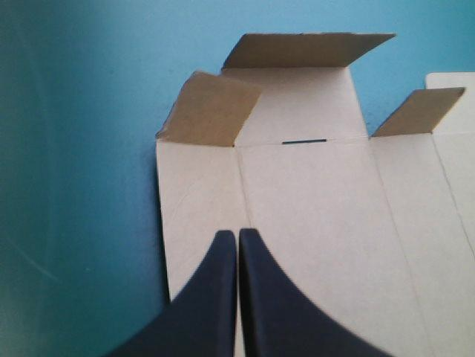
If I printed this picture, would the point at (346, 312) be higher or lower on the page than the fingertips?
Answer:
In the picture, the point at (346, 312) appears lower than the fingertips.
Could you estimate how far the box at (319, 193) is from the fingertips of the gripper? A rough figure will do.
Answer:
33 centimetres from the fingertips.
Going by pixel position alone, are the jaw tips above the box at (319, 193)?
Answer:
No.
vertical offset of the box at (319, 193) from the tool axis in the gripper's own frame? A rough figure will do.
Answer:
It's 12 centimetres down.
